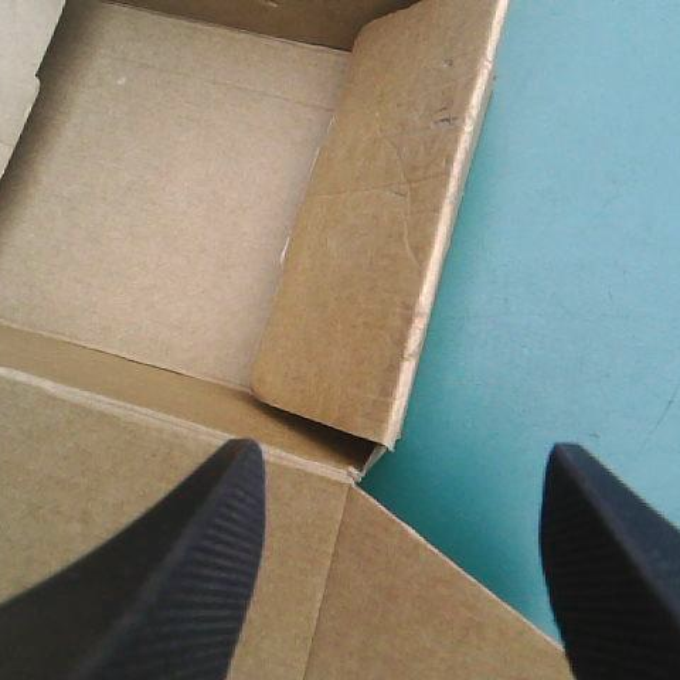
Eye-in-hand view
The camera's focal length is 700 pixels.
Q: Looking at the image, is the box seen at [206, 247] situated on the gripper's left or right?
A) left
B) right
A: A
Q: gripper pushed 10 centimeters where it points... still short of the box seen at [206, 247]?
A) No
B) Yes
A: B
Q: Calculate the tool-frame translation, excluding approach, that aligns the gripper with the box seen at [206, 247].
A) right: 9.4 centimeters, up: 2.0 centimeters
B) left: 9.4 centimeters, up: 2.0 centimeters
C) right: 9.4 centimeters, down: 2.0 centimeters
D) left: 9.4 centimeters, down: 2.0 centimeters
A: D
